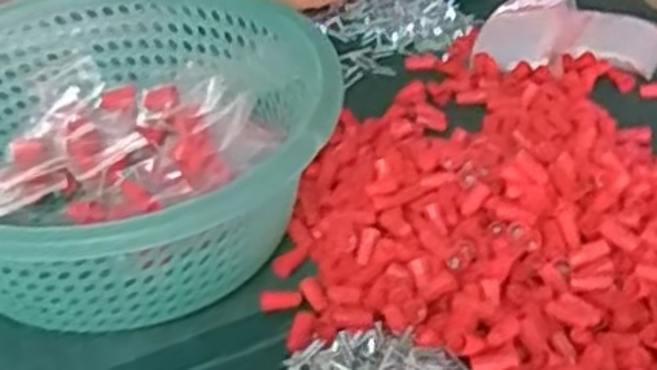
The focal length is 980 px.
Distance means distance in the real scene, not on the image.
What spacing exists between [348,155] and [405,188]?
49 millimetres

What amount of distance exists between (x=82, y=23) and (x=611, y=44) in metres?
0.402

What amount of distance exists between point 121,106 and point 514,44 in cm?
29.6

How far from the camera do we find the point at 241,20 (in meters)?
0.657

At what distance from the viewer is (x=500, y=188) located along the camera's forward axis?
1.916 feet

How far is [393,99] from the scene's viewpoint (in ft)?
2.336

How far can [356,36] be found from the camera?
803 mm

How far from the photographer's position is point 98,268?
1.610 ft

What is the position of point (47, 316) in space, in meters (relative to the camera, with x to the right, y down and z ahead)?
(-0.153, 0.072, 0.527)

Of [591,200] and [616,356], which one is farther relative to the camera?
[591,200]

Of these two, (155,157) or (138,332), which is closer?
(138,332)

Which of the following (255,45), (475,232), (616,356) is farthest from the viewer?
(255,45)

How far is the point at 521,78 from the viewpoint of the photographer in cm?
71.8

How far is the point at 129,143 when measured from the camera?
0.623 m

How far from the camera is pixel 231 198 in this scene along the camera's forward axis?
0.475 meters

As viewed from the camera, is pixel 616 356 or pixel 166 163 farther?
pixel 166 163

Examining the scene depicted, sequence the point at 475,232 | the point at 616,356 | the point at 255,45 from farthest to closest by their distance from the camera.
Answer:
the point at 255,45, the point at 475,232, the point at 616,356

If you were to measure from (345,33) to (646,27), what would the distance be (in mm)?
235

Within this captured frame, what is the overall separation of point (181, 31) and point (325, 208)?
6.93 inches

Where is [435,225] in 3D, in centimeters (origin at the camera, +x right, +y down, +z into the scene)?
(6.2, 2.4, 58.0)

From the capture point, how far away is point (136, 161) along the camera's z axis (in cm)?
61.9

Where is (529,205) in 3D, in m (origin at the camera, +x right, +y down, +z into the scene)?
(0.116, 0.011, 0.573)
